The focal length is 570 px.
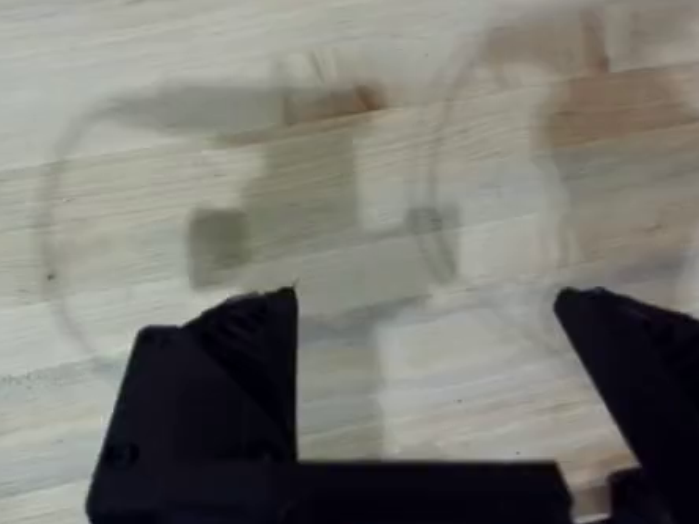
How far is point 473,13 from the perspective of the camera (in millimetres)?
406

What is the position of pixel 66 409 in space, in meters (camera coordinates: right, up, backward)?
(-0.204, -0.107, -0.399)

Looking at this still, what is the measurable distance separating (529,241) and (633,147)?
103 mm

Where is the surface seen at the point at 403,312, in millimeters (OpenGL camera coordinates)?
(40, -38, -435)

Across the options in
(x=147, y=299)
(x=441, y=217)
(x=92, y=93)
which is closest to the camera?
(x=92, y=93)

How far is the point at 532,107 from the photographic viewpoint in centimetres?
42.6

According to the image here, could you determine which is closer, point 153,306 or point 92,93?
point 92,93

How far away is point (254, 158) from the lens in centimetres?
39.3

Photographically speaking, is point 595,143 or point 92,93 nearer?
point 92,93

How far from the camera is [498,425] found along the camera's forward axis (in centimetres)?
46.8

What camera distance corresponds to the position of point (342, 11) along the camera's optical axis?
0.39m

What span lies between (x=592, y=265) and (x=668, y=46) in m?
0.17

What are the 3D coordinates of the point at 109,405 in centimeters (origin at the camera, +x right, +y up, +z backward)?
(-17.5, -10.4, -40.4)

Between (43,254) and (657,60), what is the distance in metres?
0.46

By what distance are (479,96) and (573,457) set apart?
0.981ft

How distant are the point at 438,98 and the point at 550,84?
83mm

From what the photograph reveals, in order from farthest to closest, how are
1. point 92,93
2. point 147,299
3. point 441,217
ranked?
1. point 441,217
2. point 147,299
3. point 92,93

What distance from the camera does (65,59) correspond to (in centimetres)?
35.8

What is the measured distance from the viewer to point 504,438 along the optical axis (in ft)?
1.54

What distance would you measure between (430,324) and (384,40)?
208 millimetres

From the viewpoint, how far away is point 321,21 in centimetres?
38.6

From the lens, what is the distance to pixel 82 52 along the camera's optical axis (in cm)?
36.0
